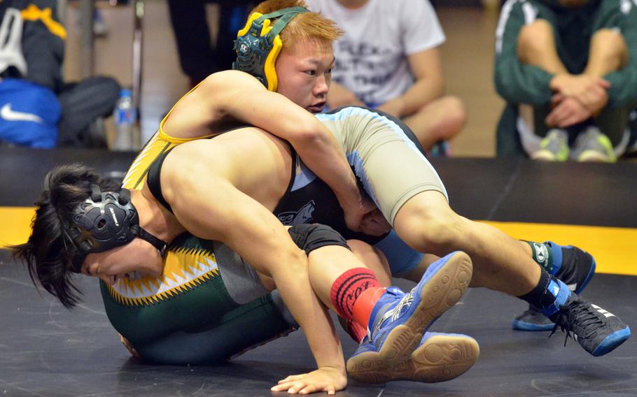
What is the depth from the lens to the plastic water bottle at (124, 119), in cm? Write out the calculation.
Opposite edges: (125, 88), (123, 150)
True size parallel to the image plane ≈ 33.2 cm
Apparent size = √((125 - 123)² + (150 - 88)²) = 62 px
Focal length ≈ 2150 px
Distance from the camera = focal length × true size / apparent size = 2150 × 33.2 / 62 = 1151.3 cm
